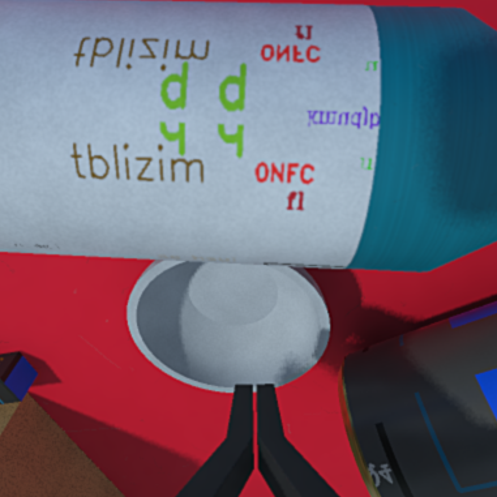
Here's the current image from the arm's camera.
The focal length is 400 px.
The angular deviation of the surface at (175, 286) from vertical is 58°.
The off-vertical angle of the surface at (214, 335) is 58°.
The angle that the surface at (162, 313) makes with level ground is 46°.
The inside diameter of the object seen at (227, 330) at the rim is 8 cm.
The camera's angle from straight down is 36°.
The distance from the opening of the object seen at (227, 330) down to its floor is 2 cm.
